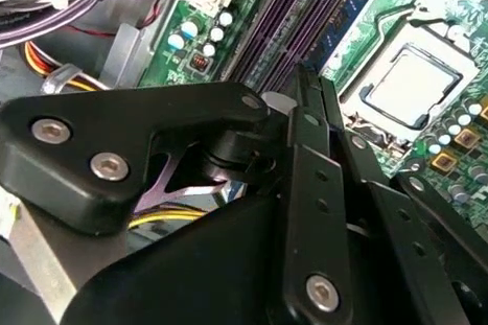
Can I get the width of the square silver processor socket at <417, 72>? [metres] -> 0.055 metres
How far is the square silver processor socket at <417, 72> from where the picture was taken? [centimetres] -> 20.2 centimetres
